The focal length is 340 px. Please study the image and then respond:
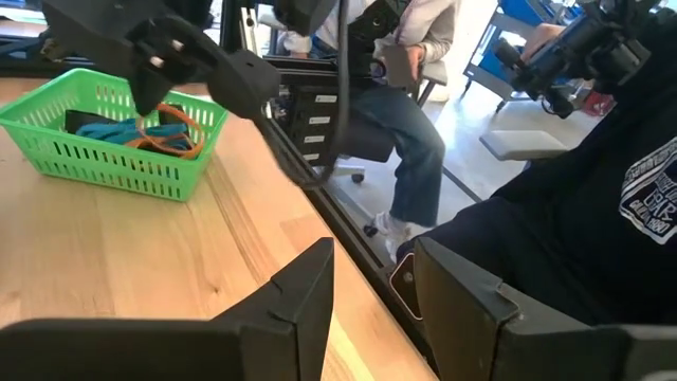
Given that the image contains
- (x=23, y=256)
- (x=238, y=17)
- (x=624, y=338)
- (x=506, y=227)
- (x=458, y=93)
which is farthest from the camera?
(x=458, y=93)

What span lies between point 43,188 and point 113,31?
0.181 meters

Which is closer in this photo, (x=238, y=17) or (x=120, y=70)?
(x=120, y=70)

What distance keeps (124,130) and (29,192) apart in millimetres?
89

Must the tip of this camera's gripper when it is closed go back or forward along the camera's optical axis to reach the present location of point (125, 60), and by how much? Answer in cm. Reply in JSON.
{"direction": "forward", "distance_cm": 8.6}

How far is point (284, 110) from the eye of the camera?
61.9 cm

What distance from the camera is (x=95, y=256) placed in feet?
0.826

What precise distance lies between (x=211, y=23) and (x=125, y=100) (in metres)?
0.159

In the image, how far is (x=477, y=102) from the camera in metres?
3.690

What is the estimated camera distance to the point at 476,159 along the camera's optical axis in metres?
2.556

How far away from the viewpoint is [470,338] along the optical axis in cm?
6.9

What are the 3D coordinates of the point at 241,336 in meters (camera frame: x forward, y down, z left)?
(0.035, 0.014, 0.010)

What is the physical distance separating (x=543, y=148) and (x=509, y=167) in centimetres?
190.7

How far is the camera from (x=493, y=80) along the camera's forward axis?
3460 mm

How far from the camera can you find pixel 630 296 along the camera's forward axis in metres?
0.620

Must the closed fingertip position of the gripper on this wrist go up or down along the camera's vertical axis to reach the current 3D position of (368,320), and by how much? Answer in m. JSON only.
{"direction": "down", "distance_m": 0.084}

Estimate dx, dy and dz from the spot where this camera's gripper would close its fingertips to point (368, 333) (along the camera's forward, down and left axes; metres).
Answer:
(0.160, 0.091, -0.011)

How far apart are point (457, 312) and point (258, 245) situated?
0.828 ft

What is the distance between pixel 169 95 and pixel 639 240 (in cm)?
78.7

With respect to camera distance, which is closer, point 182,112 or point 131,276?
point 131,276

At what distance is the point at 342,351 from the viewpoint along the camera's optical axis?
252 mm

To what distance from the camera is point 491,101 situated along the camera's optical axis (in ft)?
12.358

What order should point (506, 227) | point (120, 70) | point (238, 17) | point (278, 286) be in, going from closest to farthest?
1. point (278, 286)
2. point (120, 70)
3. point (238, 17)
4. point (506, 227)

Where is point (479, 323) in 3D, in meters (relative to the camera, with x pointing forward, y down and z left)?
(0.065, 0.025, -0.026)

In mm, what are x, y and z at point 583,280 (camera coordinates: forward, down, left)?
(685, 176, -489)

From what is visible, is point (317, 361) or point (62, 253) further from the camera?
point (62, 253)

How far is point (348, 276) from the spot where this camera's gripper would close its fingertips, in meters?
0.206
